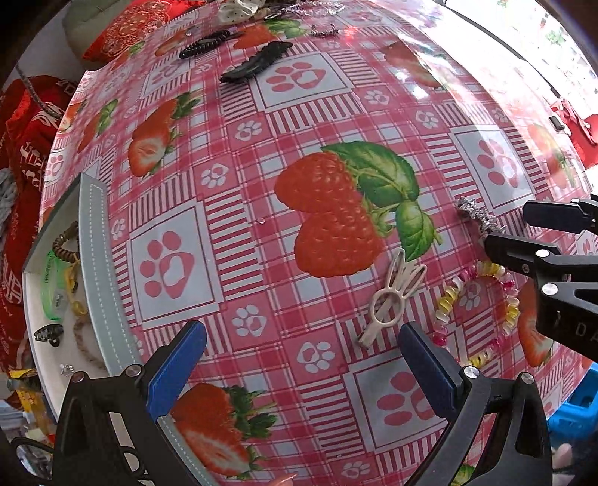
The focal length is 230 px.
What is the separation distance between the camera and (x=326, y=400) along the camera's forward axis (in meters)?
0.110

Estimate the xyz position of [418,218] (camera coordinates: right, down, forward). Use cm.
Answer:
(6.7, -2.1, 12.0)

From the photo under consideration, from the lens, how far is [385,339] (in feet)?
0.368

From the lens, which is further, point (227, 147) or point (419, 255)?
point (227, 147)

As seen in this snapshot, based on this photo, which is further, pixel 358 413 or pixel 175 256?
pixel 175 256

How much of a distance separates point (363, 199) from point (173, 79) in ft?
0.789

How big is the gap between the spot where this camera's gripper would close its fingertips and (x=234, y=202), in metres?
0.078

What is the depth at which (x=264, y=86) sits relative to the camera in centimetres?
14.8

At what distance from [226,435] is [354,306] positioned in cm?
11.9

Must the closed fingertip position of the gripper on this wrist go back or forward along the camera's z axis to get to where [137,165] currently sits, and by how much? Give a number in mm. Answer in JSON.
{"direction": "forward", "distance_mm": 20}

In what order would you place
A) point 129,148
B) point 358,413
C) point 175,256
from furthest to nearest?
1. point 129,148
2. point 175,256
3. point 358,413

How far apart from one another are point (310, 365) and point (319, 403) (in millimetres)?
24

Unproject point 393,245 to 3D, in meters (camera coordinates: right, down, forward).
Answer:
(0.050, -0.006, 0.119)

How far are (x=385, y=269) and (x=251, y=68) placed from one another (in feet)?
0.622

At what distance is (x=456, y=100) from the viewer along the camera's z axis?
0.425 ft

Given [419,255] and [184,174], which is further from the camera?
[184,174]

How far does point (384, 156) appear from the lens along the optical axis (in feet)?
0.419

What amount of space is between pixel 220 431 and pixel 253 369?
5.8 centimetres

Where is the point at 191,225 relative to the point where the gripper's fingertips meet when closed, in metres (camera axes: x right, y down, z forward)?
(-0.069, -0.054, 0.003)

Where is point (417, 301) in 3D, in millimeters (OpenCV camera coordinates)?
(63, 25, 113)

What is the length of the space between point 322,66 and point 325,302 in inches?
7.33

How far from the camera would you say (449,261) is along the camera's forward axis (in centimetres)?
11.4

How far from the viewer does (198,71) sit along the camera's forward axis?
0.164m

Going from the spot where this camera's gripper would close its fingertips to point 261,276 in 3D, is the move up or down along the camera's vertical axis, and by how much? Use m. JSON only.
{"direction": "up", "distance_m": 0.023}

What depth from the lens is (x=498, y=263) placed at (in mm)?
98

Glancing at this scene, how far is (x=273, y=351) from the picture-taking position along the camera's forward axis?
117mm

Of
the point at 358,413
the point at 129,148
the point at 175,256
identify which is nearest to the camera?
the point at 358,413
